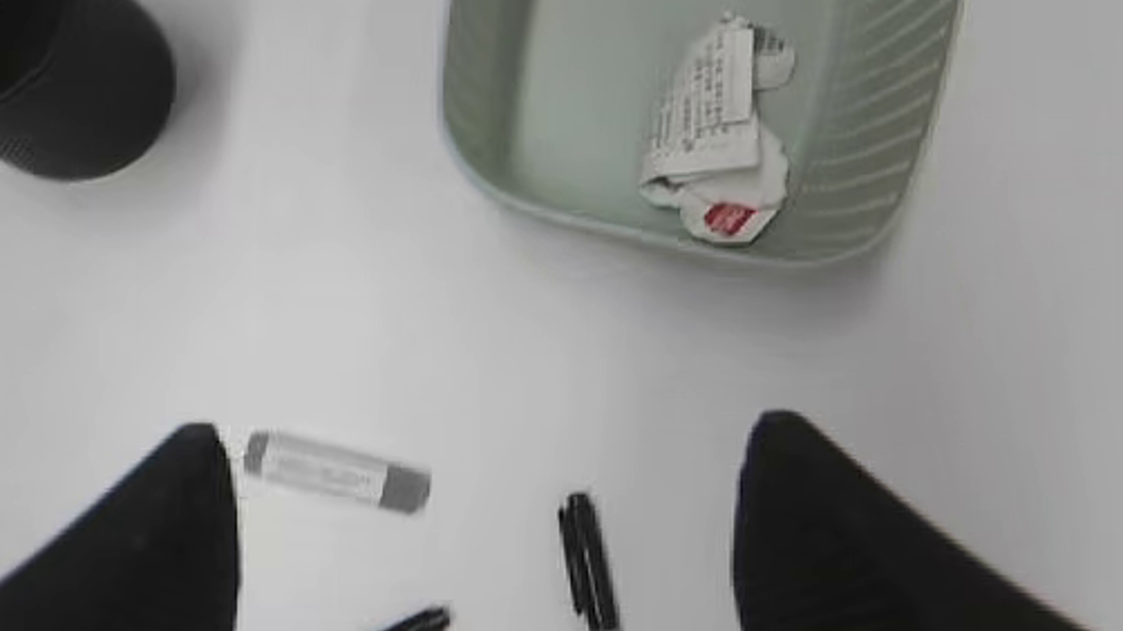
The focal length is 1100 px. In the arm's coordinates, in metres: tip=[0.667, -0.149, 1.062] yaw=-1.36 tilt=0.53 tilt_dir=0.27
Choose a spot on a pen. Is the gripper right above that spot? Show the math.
Pen: pixel (591, 585)
Going straight down, the gripper lands at: (505, 427)
Gap right in the picture ≈ 0.031 m
Gap up in the picture ≈ -0.056 m
Picture right, in the arm's axes = (cos(yaw), sin(yaw)) = (cos(-1.36), sin(-1.36)) = (0.209, -0.978)
Picture up, in the arm's axes = (-sin(yaw), cos(yaw)) = (0.978, 0.209)
Move = gap right × picture right + gap up × picture up = 0.031 × (0.209, -0.978) + (-0.056) × (0.978, 0.209) = (-0.048, -0.042) m
Target = tip + move = (0.667, -0.149) + (-0.048, -0.042) = (0.619, -0.191) m
Distance to move = √((-0.048)² + (-0.042)²) = 0.064 m
Lined up (within 0.02 m)? 0.064 ≥ 0.02, so no
